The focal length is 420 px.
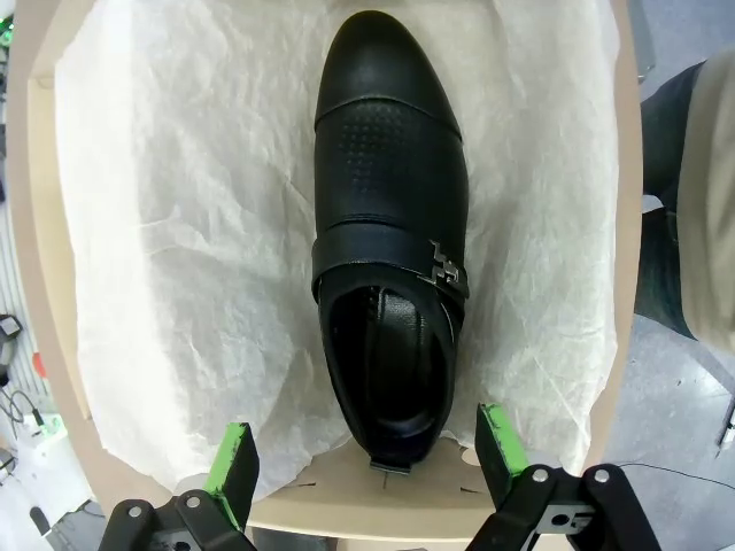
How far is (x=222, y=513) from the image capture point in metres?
0.084

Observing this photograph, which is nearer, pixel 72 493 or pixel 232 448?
pixel 232 448

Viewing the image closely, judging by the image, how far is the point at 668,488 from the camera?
42.61 inches

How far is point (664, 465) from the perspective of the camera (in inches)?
42.30

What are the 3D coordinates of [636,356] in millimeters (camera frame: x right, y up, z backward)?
(829, -200, -1039)

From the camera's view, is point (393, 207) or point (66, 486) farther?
point (66, 486)

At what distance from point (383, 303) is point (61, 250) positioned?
0.272m

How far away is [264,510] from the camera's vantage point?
0.688 ft

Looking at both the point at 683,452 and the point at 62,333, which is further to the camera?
the point at 683,452

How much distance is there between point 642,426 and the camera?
107.9cm

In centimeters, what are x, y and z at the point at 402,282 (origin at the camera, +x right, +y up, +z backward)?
(1.7, 0.2, -15.4)

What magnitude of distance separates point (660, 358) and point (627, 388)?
13.9cm

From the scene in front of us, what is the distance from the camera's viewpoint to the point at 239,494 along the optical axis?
10.5 centimetres

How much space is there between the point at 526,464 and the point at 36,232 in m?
0.350

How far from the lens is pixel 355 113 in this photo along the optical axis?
0.537 ft

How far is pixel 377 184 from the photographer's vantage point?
16.0 centimetres

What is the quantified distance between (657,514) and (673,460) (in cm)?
27.5

